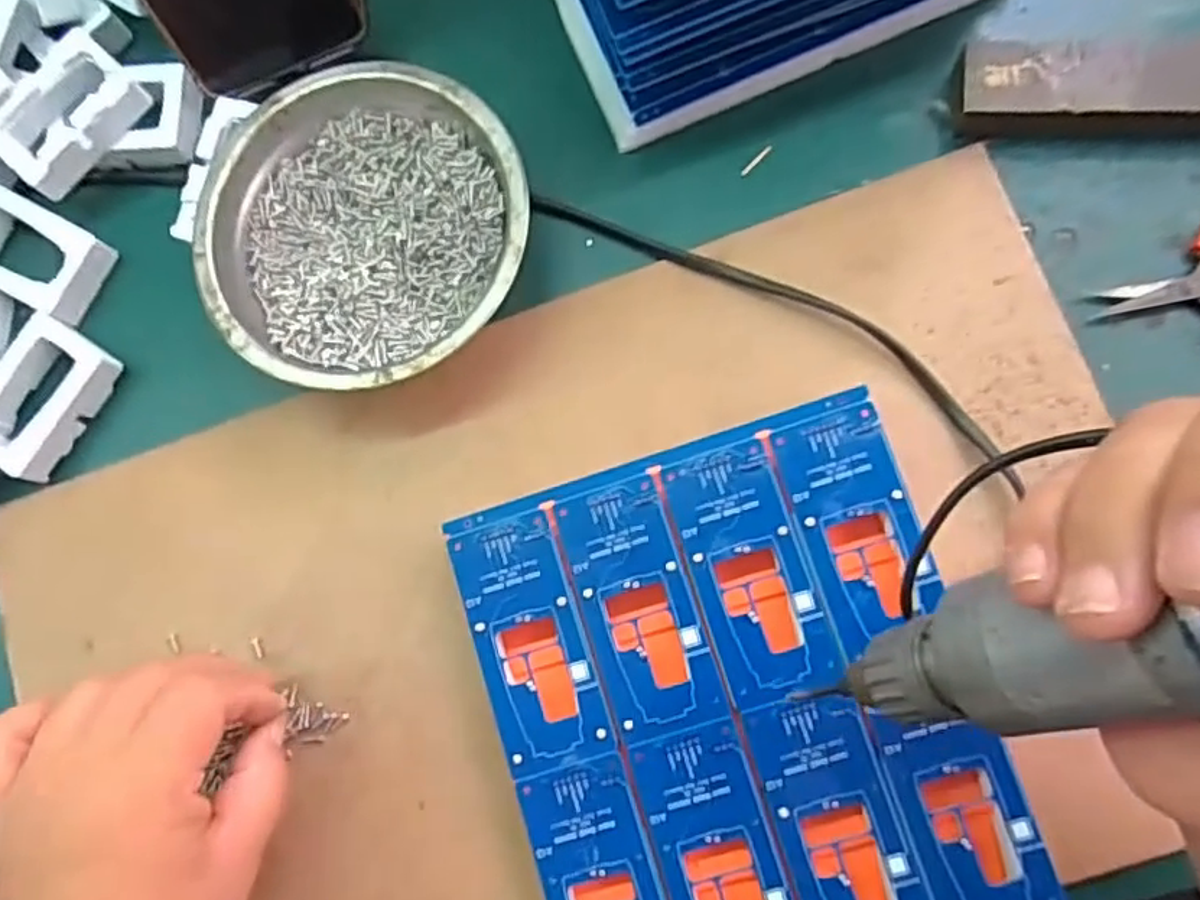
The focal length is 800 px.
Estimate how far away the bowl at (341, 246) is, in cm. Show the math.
Edges: (194, 227), (530, 227)
Actual size ≈ 13.2 cm
Size in pixels = 530 - 194 = 336 px
Depth = focal length * actual size / size in pixels = 800 * 13.2 / 336 = 31.4 cm
